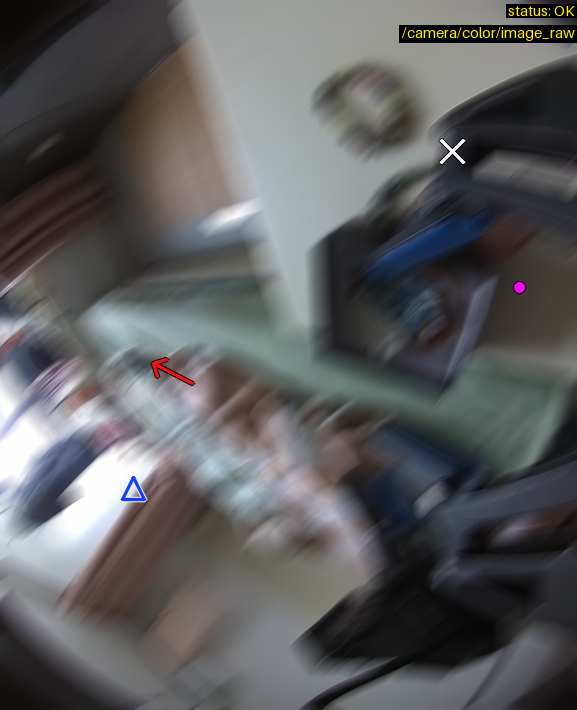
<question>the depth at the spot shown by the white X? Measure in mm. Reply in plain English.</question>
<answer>60 mm, roughly.</answer>
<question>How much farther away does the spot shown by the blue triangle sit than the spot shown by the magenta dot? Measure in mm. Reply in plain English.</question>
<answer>Around 1414 mm deeper.</answer>
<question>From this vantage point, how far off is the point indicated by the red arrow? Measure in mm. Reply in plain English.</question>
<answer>I'd estimate 729 mm.</answer>
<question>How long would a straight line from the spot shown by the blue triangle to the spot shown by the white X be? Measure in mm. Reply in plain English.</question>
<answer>approx 2302 mm</answer>
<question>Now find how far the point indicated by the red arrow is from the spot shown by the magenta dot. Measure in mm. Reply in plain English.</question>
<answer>It's about 846 mm.</answer>
